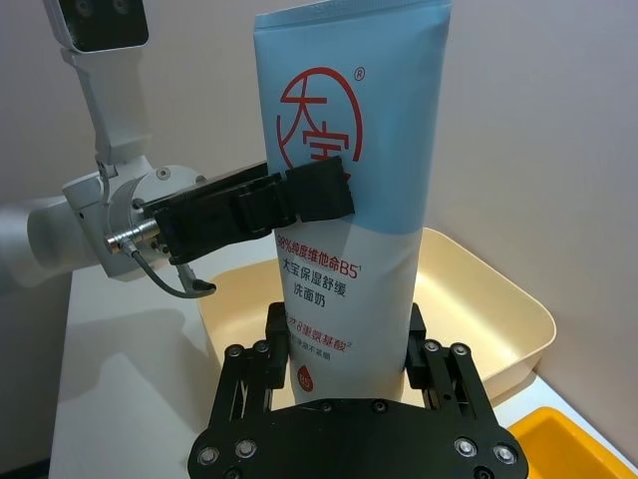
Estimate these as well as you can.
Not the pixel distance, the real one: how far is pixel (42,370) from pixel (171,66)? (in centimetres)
66.6
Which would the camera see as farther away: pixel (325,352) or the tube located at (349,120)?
pixel (325,352)
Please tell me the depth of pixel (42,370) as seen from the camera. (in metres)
0.796
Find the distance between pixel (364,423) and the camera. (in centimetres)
11.5
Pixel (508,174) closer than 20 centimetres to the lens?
No
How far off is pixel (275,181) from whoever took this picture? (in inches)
4.9
